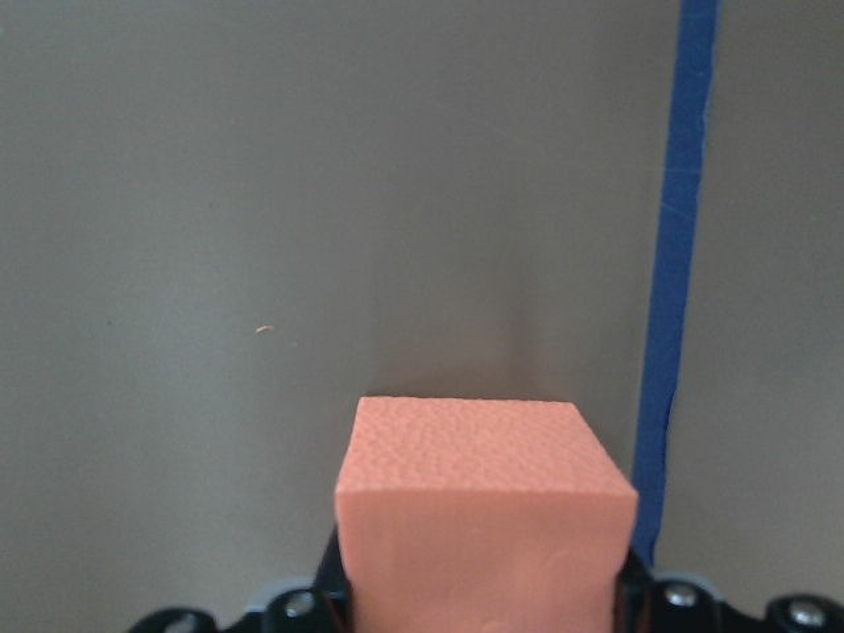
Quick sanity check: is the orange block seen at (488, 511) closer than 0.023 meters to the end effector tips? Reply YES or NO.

NO

